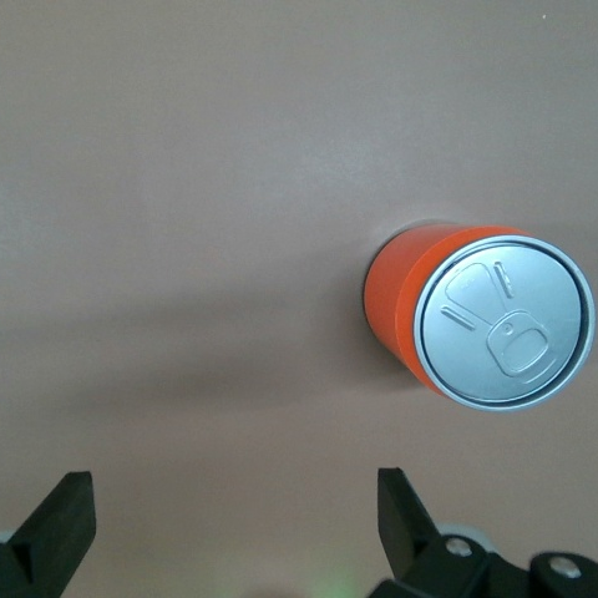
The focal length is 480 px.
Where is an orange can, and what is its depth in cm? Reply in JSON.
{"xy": [482, 308], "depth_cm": 43.5}
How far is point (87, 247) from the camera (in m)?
0.634
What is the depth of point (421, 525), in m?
0.115
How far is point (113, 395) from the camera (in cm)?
66.9
